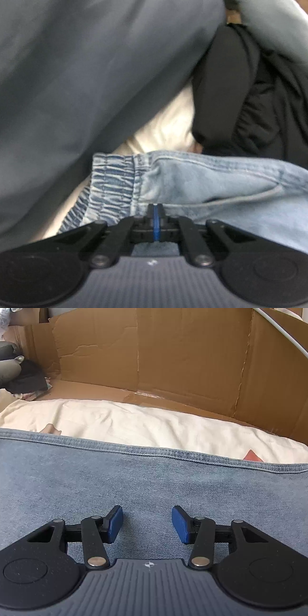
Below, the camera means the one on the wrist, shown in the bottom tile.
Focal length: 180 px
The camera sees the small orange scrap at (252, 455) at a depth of 215 mm.
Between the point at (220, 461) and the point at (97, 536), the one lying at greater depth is the point at (220, 461).
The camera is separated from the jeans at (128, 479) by 188 mm.
